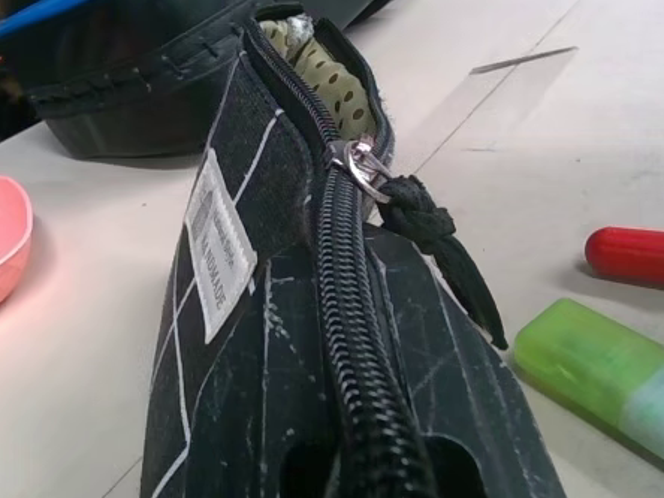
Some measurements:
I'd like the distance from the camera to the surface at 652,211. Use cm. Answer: 23.6 centimetres.
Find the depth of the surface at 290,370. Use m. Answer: 0.063 metres.
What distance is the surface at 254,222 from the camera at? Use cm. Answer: 12.6 centimetres.
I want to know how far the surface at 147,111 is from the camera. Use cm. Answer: 34.8 centimetres.
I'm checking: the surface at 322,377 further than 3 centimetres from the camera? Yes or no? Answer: Yes.
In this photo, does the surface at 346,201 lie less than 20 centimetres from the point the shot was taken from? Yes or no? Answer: Yes.
